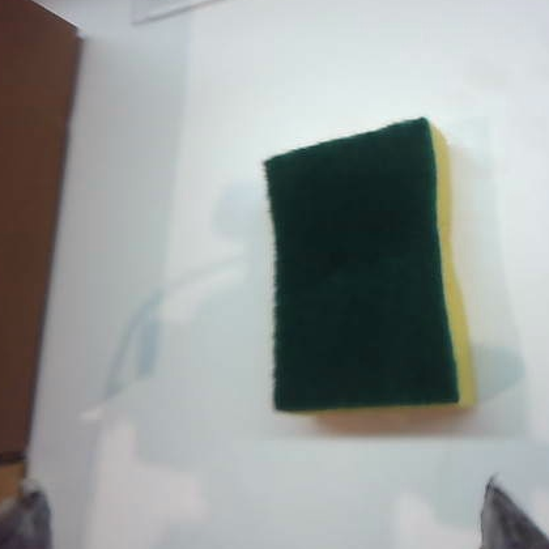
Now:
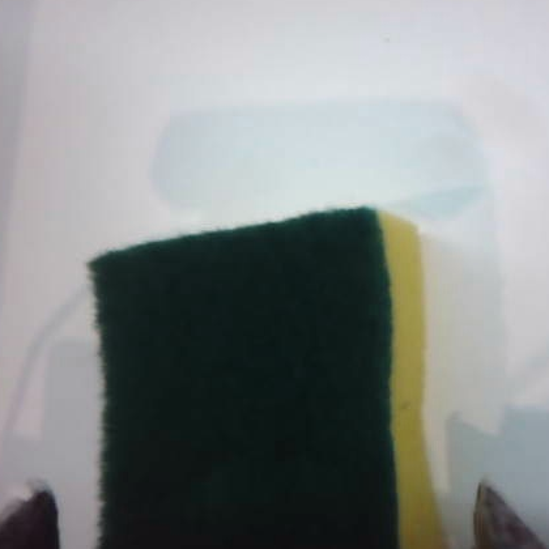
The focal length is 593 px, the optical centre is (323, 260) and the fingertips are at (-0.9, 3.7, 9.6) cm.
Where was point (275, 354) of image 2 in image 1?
[373, 201]
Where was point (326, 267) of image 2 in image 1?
[401, 150]
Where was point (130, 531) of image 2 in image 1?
[293, 314]
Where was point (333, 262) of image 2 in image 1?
[405, 147]
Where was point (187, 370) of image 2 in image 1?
[323, 215]
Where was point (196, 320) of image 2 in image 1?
[328, 188]
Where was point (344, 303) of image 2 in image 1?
[412, 168]
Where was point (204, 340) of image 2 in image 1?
[333, 198]
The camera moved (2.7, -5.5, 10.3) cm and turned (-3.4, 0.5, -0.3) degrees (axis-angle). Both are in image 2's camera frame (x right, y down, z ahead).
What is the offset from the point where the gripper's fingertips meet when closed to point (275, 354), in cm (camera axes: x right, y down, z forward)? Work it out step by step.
Match in image 1: (373, 201)
Lens distortion: small
Corrected for the turn = (373, 201) rotated by (3.4, -0.5, 0.3) degrees = (369, 166)
Parallax in y = 166 - 354 = -188 px
Pixels from centre = 166 - 260 = -94 px
Depth = (focal length * move down - pixels from centre * move ahead) / parallax = (593 * (-5.5) - (-94) * 10.3) / (-188) = (-3261.5 - (-968.2)) / (-188) = -2293.3 / (-188) = 12.2 cm
Right of the camera = (x - centre x) * depth / focal length = (275 - 323) * 12.2 / 593 = -1.0 cm
Down from the camera = (y - centre y) * depth / focal length = (354 - 260) * 12.2 / 593 = 1.9 cm
Offset = (right, down, depth) - fingertips = (-1.0, 1.9, 12.2) - (-0.9, 3.7, 9.6) = (-0.1, -1.8, 2.6) cm
Between the fingers? no
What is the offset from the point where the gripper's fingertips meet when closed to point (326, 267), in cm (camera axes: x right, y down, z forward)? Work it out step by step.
Match in image 1: (401, 150)
Lens distortion: small
Corrected for the turn = (401, 150) rotated by (3.4, -0.5, 0.3) degrees = (397, 114)
Parallax in y = 114 - 267 = -153 px
Pixels from centre = 114 - 260 = -146 px
Depth = (focal length * move down - pixels from centre * move ahead) / parallax = (593 * (-5.5) - (-146) * 10.3) / (-153) = (-3261.5 - (-1503.8)) / (-153) = -1757.7 / (-153) = 11.5 cm
Right of the camera = (x - centre x) * depth / focal length = (326 - 323) * 11.5 / 593 = 0.1 cm
Down from the camera = (y - centre y) * depth / focal length = (267 - 260) * 11.5 / 593 = 0.1 cm
Offset = (right, down, depth) - fingertips = (0.1, 0.1, 11.5) - (-0.9, 3.7, 9.6) = (1.0, -3.6, 1.9) cm
Between the fingers? no
